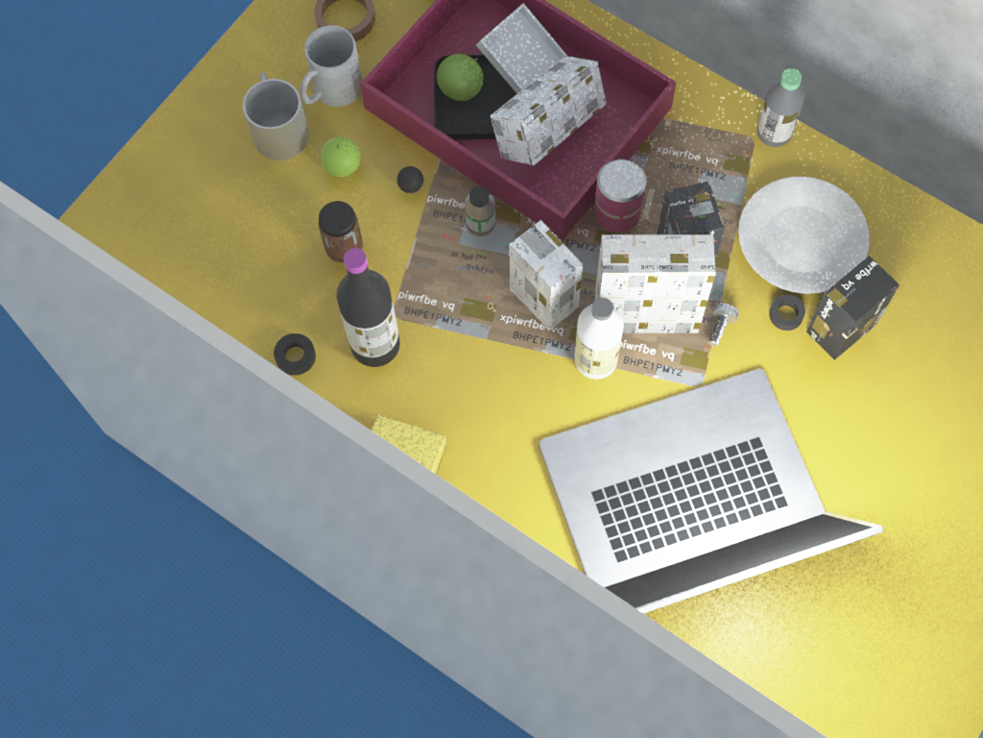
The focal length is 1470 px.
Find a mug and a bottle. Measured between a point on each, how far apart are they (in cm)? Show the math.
Mug: pixel (336, 79), depth ~ 232.6 cm
Bottle: pixel (781, 110), depth ~ 225.7 cm
Difference in the image plane ~ 69.3 cm
Depth difference = 232.6 - 225.7 = 6.9 cm
Distance = sqrt(difference in the image plane**2 + depth difference**2) = sqrt(69.3**2 + 6.9**2) = 69.6 cm
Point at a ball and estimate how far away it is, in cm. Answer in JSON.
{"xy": [410, 180], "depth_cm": 230.3}
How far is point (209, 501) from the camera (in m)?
2.794
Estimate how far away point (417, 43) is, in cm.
240.2
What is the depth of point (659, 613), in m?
2.088
